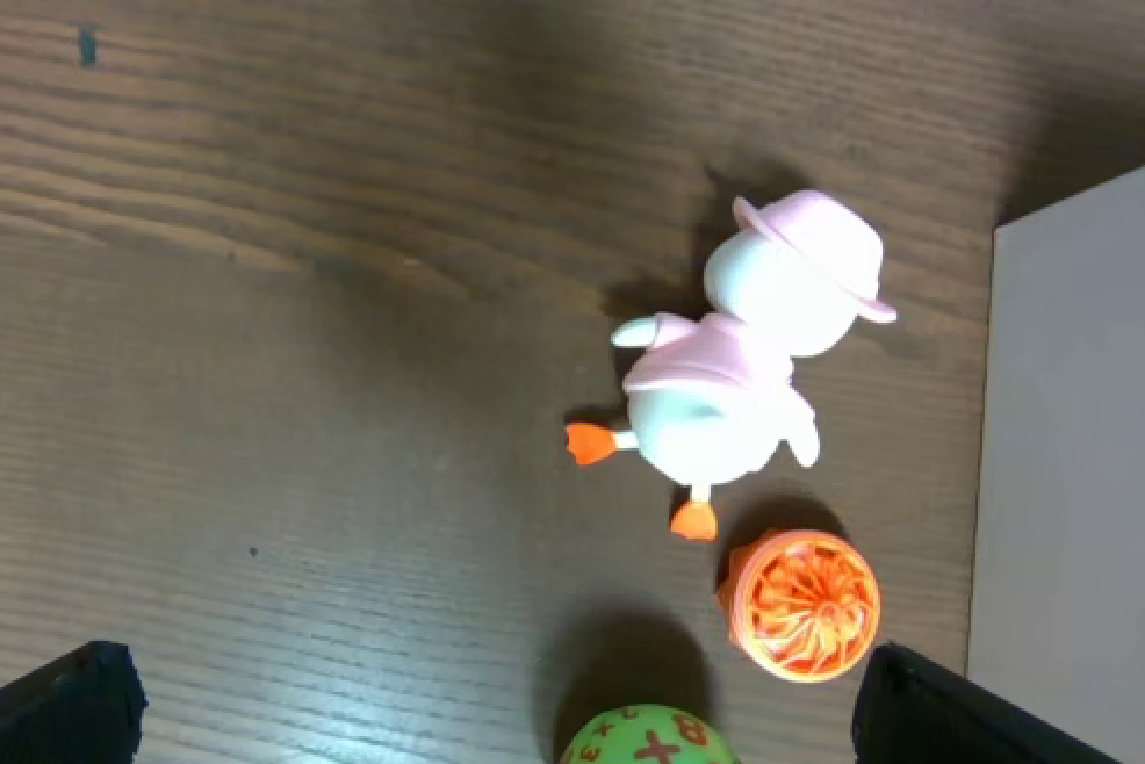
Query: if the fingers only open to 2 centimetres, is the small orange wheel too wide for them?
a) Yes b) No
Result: a) Yes
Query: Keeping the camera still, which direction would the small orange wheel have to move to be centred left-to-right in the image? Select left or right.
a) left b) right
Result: a) left
